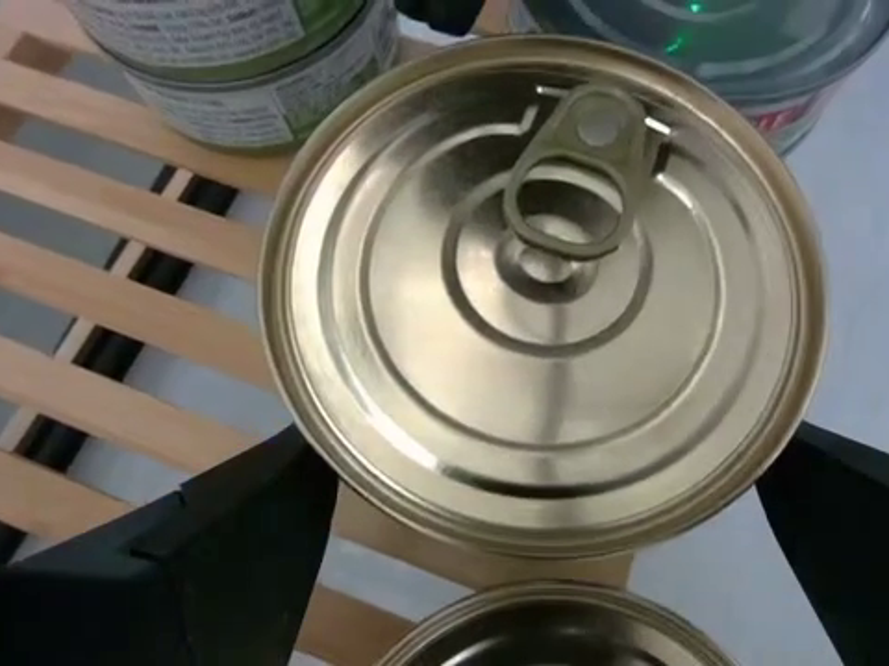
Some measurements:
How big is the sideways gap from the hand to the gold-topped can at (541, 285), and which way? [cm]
left 0.2
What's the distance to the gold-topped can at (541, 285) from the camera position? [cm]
9.7
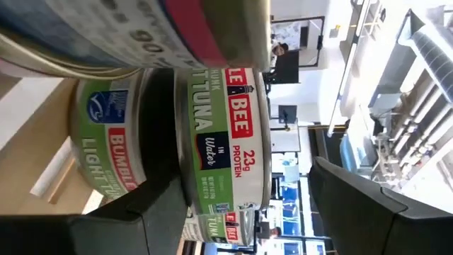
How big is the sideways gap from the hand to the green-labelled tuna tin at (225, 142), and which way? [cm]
left 1.1
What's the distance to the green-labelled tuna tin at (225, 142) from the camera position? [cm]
8.8
